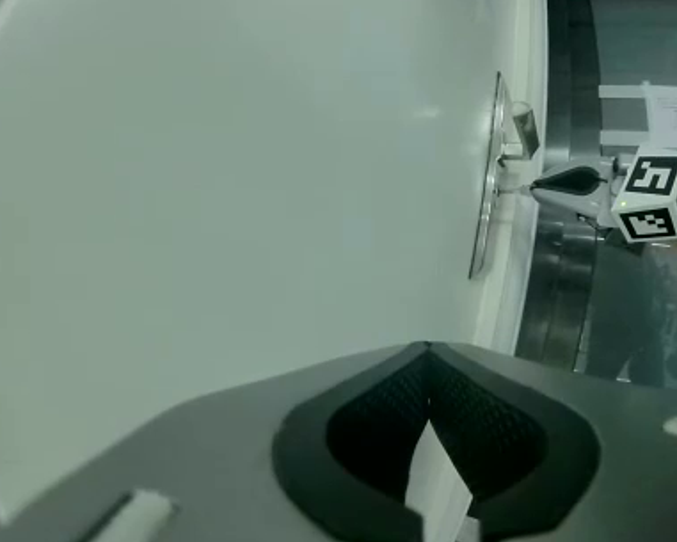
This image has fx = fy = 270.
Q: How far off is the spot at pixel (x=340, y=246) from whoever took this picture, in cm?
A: ~16.8 cm
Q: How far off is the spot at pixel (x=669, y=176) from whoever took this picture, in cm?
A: ~11.3 cm
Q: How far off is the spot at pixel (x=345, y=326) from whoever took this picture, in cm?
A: ~18.6 cm
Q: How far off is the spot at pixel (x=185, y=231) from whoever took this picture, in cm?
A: ~10.9 cm
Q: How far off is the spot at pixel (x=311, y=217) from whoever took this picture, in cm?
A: ~14.9 cm
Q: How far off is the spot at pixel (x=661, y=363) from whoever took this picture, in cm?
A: ~40.2 cm
